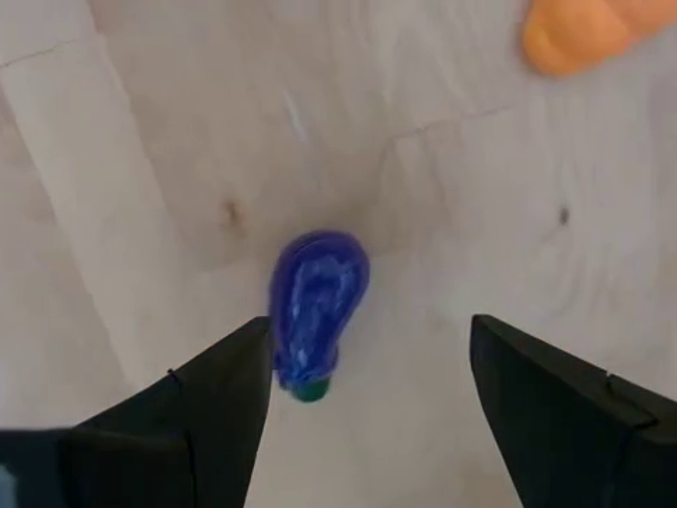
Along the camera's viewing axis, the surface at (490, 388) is 9.3 cm out.
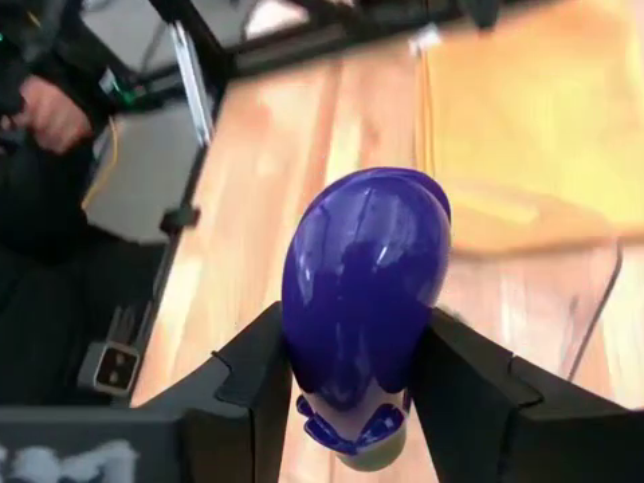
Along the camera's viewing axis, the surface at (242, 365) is 6.9 cm out.
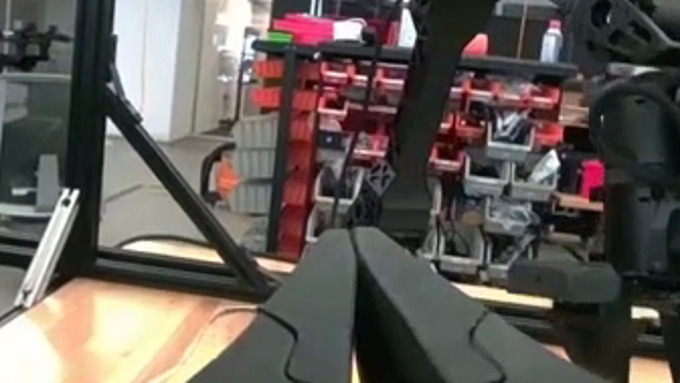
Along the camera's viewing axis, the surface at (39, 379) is 52.9 cm out.
